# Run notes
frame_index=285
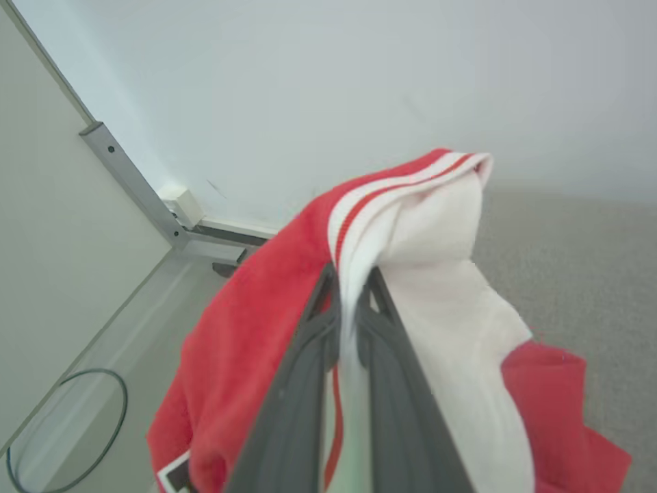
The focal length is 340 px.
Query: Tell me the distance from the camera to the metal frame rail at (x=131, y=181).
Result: 70.3 centimeters.
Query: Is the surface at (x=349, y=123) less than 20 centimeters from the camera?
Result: Nope.
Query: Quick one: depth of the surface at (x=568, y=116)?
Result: 35.6 centimeters.
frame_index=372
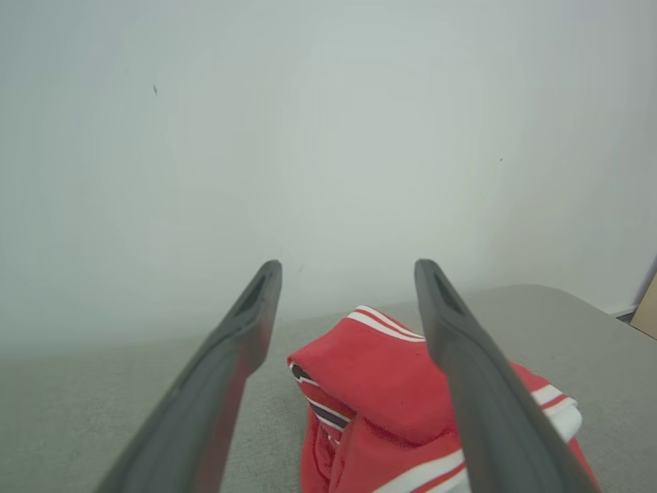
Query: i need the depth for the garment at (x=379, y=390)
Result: 20.3 centimeters.
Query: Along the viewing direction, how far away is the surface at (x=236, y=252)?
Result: 52.0 centimeters.
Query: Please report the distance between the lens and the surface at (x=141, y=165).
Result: 43.3 centimeters.
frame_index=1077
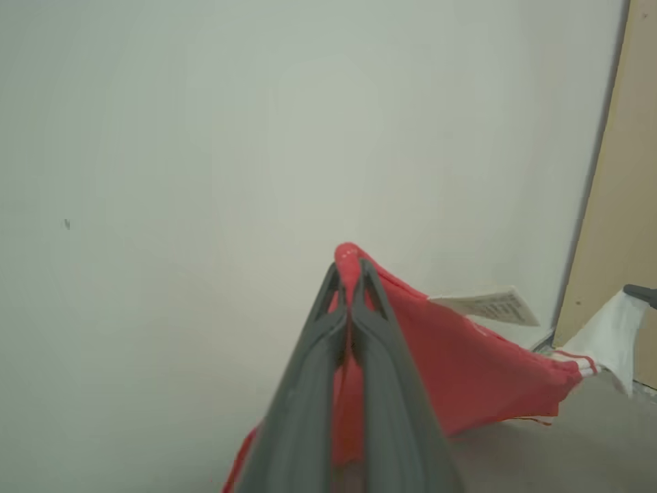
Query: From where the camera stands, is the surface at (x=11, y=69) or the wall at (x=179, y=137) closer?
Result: The surface at (x=11, y=69).
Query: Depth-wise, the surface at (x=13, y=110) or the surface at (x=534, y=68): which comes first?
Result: The surface at (x=13, y=110).
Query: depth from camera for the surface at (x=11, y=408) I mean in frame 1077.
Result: 31.2 centimeters.
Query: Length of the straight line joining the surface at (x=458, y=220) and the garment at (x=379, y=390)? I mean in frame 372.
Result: 52.6 centimeters.
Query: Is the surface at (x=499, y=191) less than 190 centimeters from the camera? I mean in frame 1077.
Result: Yep.
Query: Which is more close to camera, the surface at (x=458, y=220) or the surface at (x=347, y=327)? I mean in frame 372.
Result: The surface at (x=347, y=327).
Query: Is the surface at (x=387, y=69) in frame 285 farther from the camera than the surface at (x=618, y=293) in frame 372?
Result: Nope.
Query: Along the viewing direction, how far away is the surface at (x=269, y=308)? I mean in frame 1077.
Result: 47.9 centimeters.
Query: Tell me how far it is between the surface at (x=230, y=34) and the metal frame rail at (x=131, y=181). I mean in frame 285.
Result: 38.8 centimeters.
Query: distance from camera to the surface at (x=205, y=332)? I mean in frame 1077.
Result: 42.6 centimeters.
